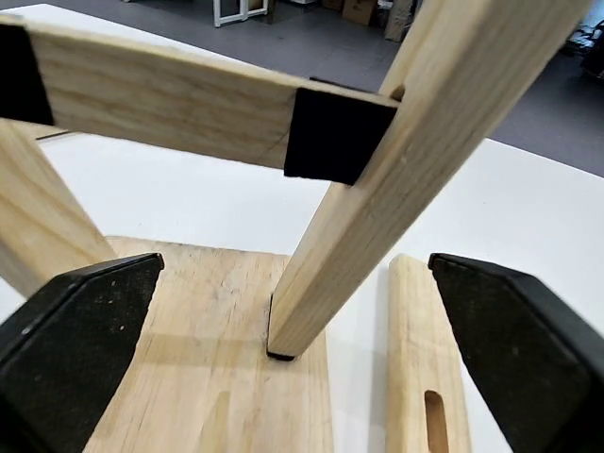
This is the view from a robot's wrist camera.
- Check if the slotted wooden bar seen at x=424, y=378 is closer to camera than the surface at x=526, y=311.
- Nope.
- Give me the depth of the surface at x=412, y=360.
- 154 mm.
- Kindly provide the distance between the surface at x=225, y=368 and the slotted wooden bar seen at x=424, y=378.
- 101 mm.
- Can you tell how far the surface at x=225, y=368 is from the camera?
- 139 mm.
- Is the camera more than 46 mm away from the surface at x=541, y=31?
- Yep.
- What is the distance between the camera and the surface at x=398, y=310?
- 177 mm.
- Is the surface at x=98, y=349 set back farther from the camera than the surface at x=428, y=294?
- Nope.
